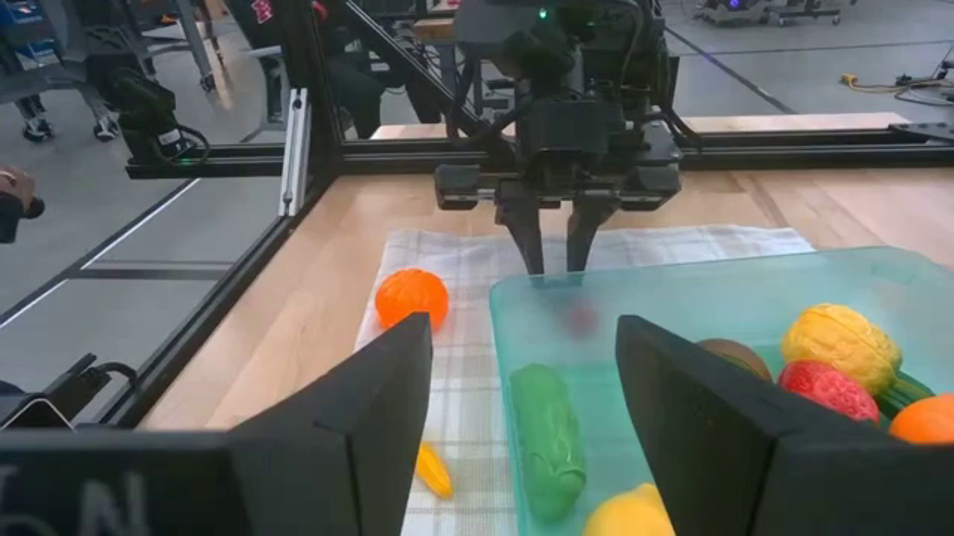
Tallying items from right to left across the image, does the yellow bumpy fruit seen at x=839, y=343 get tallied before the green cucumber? Yes
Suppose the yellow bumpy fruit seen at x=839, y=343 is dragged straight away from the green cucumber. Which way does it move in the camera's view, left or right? Right
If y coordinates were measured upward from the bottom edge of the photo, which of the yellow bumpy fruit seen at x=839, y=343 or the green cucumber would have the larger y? The yellow bumpy fruit
